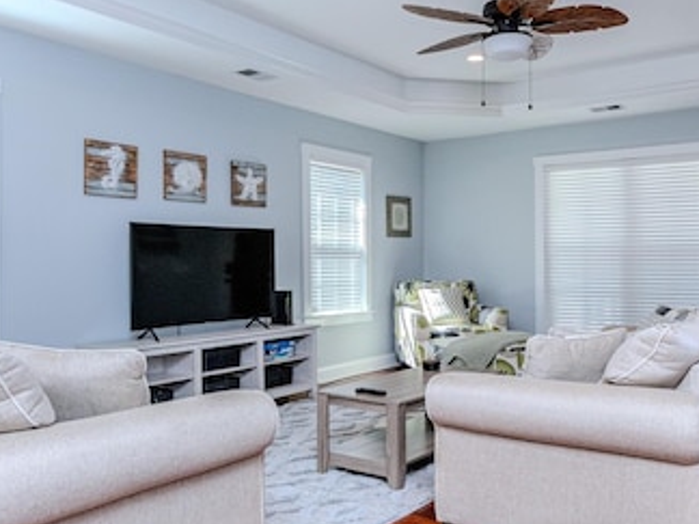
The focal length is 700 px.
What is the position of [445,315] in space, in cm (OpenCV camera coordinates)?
(90, 49, 637)

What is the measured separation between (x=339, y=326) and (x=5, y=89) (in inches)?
130

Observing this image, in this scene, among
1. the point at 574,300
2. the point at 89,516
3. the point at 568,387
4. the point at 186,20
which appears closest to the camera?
the point at 89,516

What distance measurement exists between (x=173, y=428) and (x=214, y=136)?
3657mm

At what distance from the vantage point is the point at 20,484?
1.69 metres

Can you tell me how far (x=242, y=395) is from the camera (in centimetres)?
225

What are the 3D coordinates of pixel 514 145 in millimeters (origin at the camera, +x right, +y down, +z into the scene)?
(1626, -1141, 6689)

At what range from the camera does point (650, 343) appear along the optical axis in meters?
2.18

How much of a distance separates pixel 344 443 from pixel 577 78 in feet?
11.8

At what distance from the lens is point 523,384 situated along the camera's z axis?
2.35 m

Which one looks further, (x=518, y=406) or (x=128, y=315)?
(x=128, y=315)

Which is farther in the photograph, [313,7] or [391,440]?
[313,7]

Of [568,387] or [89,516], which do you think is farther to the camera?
[568,387]

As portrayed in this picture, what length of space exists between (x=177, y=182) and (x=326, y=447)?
7.80 feet

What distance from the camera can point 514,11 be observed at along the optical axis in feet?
10.5

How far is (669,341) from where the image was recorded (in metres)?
2.14

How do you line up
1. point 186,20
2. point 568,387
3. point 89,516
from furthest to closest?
point 186,20
point 568,387
point 89,516

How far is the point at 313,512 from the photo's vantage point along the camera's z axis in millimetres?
3105

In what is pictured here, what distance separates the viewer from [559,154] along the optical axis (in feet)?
20.9

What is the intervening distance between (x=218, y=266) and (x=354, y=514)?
255 cm

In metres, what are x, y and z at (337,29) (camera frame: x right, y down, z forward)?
(-0.06, -1.54, 4.63)

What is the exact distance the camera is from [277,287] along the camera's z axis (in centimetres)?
585

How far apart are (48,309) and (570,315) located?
438 centimetres
